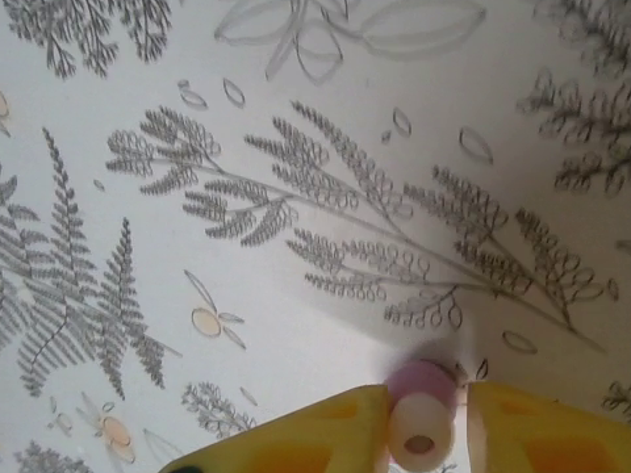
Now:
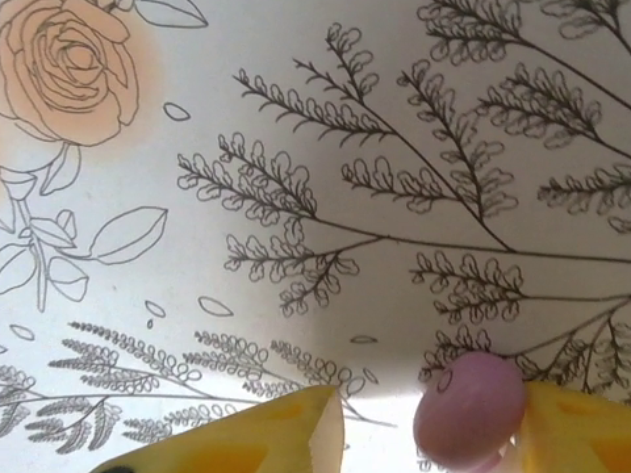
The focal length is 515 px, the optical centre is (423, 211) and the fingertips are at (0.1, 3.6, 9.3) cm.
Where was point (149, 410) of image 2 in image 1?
[329, 229]
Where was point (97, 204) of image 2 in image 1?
out of view
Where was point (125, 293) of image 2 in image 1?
[377, 92]
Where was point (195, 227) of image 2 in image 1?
[508, 45]
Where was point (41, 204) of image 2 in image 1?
out of view
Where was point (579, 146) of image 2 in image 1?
out of view
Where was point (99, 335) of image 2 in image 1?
[318, 127]
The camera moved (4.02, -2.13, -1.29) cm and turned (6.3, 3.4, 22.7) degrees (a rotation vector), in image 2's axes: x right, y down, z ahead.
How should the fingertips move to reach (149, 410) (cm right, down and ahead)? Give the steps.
In image 1: (329, 229)
Lens distortion: small
With the camera's turn undone = (329, 229) rotated by (-6.3, -3.4, -22.7) degrees = (322, 327)
Shift in x = 322 - 149 = 173 px
Pixels from centre = 322 - 423 = -101 px
Depth = (focal length * move right - pixels from centre * move ahead) / shift = (515 * 4.02 - (-101) * (-1.29)) / 173 = (2070.3 - 130.29) / 173 = 1940.01 / 173 = 11.2 cm
Right of the camera = (x - centre x) * depth / focal length = (149 - 423) * 11.2 / 515 = -6.0 cm
Down from the camera = (y - centre y) * depth / focal length = (410 - 211) * 11.2 / 515 = 4.3 cm
Offset = (right, down, depth) - fingertips = (-6.0, 4.3, 11.2) - (0.1, 3.6, 9.3) = (-6.1, 0.7, 1.9) cm
Between the fingers? no
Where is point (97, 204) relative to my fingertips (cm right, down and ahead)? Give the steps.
In image 1: out of view, so can't triangulate
Estimated depth ~ 9.4 cm
Right of the camera = (x - centre x) * depth / focal length = (97 - 423) * 9.4 / 515 = -6.0 cm
Down from the camera = (y - centre y) * depth / focal length = (204 - 211) * 9.4 / 515 = -0.1 cm
Offset = (right, down, depth) - fingertips = (-6.0, -0.1, 9.4) - (0.1, 3.6, 9.3) = (-6.1, -3.7, 0.1) cm
Between the fingers? no
